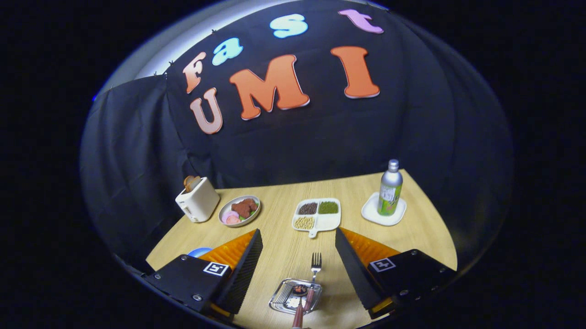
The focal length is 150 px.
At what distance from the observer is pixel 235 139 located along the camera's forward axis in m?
0.768

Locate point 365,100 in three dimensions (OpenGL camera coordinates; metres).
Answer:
(0.272, 0.315, -0.484)

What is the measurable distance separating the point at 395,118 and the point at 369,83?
0.636 feet

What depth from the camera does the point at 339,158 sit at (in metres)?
0.665

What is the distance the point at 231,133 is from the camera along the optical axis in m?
0.751

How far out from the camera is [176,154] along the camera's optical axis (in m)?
0.884

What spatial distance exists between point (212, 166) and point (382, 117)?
110.3cm

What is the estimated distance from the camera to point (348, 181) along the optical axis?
620mm

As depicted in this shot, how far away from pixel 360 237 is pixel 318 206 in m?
0.395

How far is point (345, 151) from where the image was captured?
636 mm

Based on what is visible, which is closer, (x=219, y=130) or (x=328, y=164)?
(x=328, y=164)

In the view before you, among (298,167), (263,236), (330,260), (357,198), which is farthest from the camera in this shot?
(298,167)

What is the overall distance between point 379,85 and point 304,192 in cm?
60.5

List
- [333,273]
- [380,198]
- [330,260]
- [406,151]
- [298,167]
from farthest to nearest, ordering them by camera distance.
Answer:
[298,167] → [406,151] → [380,198] → [330,260] → [333,273]

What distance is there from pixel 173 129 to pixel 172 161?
294mm

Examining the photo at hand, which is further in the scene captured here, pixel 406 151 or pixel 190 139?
pixel 190 139

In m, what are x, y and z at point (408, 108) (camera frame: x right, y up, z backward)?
(0.463, 0.294, -0.436)

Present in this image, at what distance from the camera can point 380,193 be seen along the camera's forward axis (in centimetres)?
36.3

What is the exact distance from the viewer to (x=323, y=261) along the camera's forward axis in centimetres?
30.1

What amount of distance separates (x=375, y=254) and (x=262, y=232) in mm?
443

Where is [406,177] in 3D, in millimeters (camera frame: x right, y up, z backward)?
(452, -35, -496)

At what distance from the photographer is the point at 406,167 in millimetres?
588

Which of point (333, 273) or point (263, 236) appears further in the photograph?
point (263, 236)
